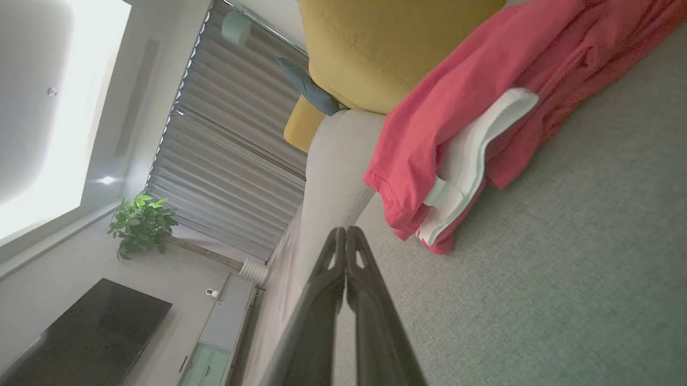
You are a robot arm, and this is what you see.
> Which is more close to camera, pixel (129,249) or pixel (168,372)?
Pixel (168,372).
> Please report the distance between the lens and pixel (87,292). (in cm) No need to be exact. Write numbers in words.
Two hundred thirty-four centimetres.
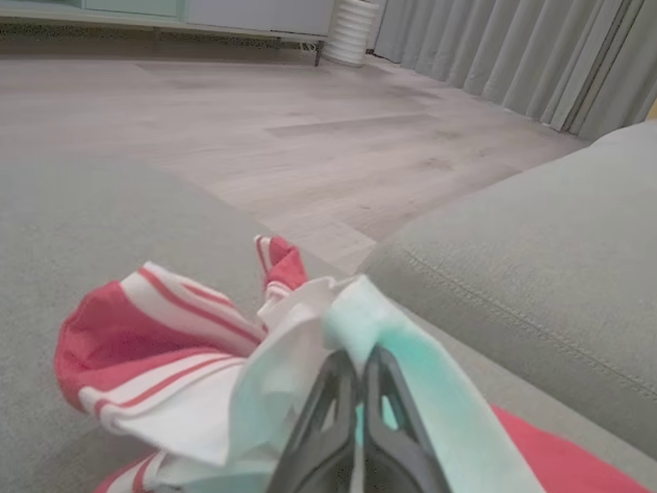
> Which is more close to camera, pixel (27,256) or pixel (213,368)?
Pixel (213,368).
> Please report the distance between the lens and pixel (177,373). (in cm) No need to be exact. Write numbers in words.
Eighteen centimetres.
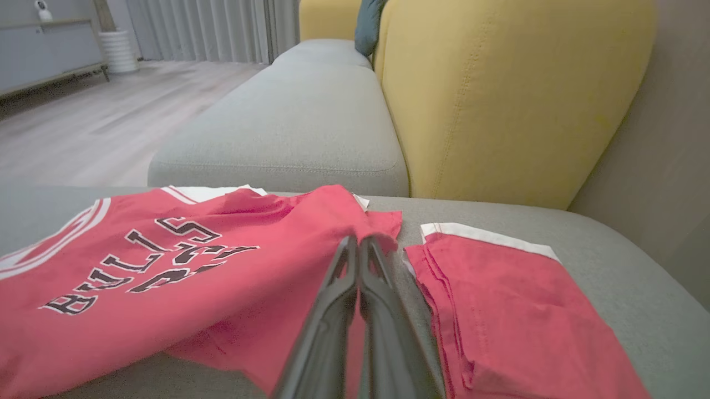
> Which is more close to camera, pixel (595,120) or pixel (133,215)?
Pixel (133,215).
> Please report the distance between the lens and pixel (95,56). (in cm) No need to be exact. Write numbers in words.
Two hundred seventeen centimetres.
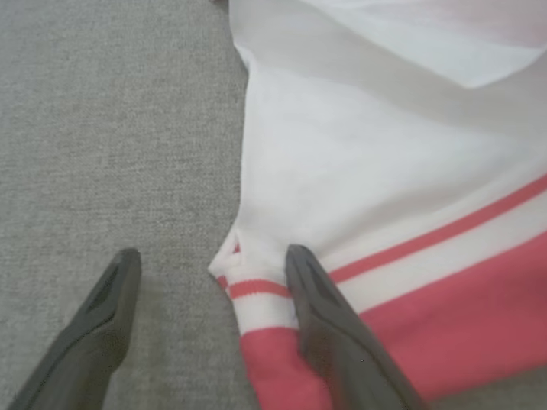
> Which is more close to camera, pixel (486,73) or pixel (415,347)?
Pixel (415,347).
> Please report the distance between the lens and pixel (48,94). (in cm) No need to be exact. Write numbers in words.
Fourteen centimetres.
